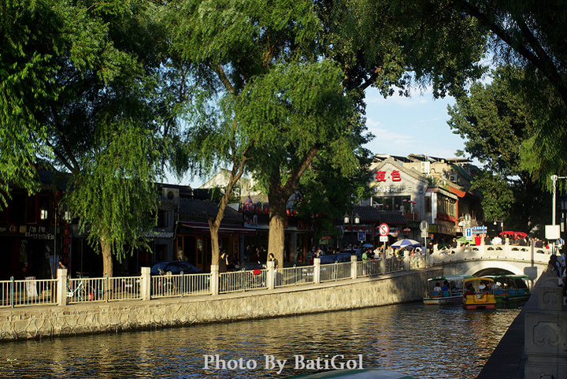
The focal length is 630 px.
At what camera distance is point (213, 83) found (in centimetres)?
2822

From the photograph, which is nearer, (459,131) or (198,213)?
(198,213)

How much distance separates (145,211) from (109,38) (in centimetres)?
674

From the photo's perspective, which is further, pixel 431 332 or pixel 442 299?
pixel 442 299

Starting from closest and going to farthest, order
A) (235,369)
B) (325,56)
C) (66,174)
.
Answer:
1. (235,369)
2. (66,174)
3. (325,56)

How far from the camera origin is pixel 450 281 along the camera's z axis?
118 feet

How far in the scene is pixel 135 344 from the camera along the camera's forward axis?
19000 mm

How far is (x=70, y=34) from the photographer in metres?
21.2

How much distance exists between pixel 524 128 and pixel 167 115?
3365 centimetres

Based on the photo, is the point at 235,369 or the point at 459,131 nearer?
the point at 235,369

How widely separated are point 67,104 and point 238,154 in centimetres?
692

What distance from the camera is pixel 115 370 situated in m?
15.3

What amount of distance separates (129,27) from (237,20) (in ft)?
14.1

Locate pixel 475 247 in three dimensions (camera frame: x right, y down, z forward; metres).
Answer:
(13.19, 4.01, 43.12)

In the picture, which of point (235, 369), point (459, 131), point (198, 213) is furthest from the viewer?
point (459, 131)

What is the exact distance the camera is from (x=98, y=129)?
75.0 feet

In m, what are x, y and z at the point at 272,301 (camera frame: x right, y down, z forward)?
(-0.45, 4.71, 26.42)

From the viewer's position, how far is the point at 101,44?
73.0 feet

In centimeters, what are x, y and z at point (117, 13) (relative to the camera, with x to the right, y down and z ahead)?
(-619, -658, 2341)

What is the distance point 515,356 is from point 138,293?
13925mm

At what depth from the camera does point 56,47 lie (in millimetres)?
20891

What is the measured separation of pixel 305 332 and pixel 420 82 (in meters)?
10.3

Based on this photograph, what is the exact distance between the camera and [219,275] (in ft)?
82.3
